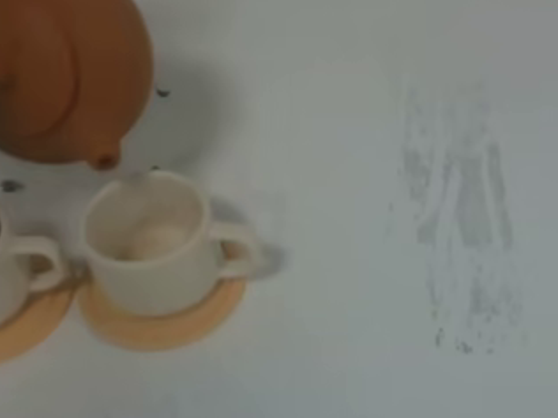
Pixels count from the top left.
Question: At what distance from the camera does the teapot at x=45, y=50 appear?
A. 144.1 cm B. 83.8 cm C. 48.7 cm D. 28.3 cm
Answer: D. 28.3 cm

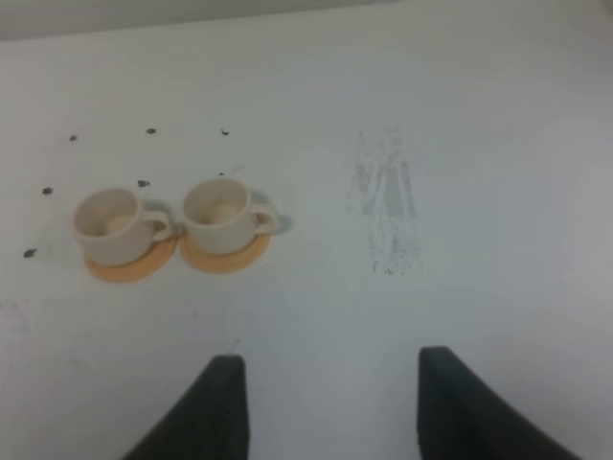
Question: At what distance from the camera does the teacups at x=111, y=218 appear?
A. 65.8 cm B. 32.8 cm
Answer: B. 32.8 cm

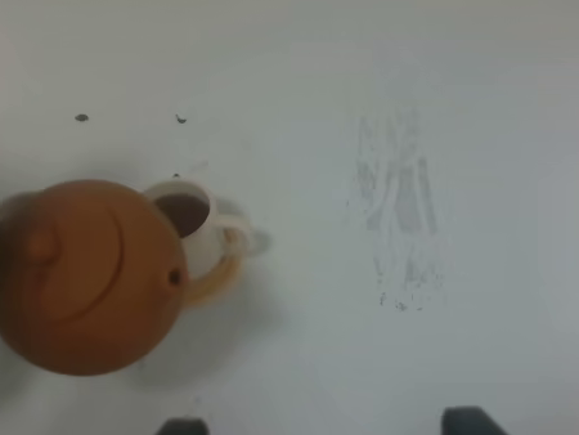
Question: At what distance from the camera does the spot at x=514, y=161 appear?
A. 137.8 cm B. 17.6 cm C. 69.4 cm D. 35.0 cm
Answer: D. 35.0 cm

